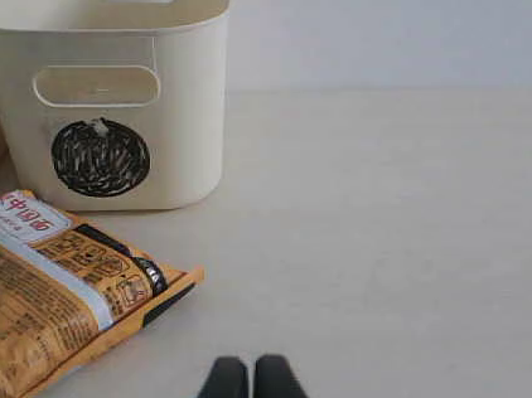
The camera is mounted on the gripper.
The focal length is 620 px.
left/right shift for the orange-brown packet at (34, 290) (mm; positive means right): -119
fingers to the orange-brown packet at (34, 290) forward along the tool axis (mm): 210
